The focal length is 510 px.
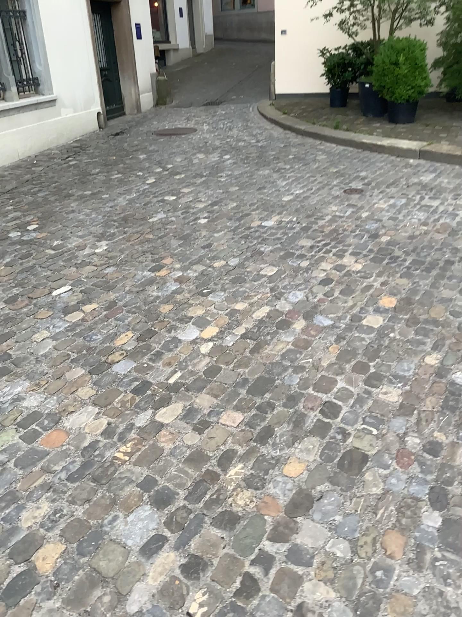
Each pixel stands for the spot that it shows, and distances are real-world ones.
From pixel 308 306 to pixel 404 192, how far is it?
2106 mm

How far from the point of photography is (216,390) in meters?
2.33

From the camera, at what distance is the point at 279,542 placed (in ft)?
5.38

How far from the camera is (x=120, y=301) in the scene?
3.11 m

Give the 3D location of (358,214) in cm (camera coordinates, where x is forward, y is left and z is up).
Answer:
(418, -105, 71)

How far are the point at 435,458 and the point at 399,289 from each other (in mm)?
1380

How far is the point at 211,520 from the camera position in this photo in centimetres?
173

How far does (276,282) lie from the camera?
10.7 ft

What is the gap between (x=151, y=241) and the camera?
396 centimetres

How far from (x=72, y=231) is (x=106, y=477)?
282 cm

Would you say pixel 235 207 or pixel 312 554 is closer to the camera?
pixel 312 554

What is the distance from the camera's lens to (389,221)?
407 cm

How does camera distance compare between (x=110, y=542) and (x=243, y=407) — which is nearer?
(x=110, y=542)

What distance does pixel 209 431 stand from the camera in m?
2.11

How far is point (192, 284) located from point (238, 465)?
1540 millimetres

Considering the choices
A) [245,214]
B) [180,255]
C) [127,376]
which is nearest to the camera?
[127,376]

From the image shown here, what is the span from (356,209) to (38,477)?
3.25 meters

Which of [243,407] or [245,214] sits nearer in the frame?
[243,407]

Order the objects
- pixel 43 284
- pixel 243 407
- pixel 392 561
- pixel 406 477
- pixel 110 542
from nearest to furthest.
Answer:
pixel 392 561, pixel 110 542, pixel 406 477, pixel 243 407, pixel 43 284

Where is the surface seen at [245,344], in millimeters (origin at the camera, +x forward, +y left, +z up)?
(2650, -80, -221)

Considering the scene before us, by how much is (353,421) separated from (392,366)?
45cm

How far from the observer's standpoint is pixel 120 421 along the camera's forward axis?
7.15 ft

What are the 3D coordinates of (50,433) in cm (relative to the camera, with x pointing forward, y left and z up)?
(212, 74, -55)
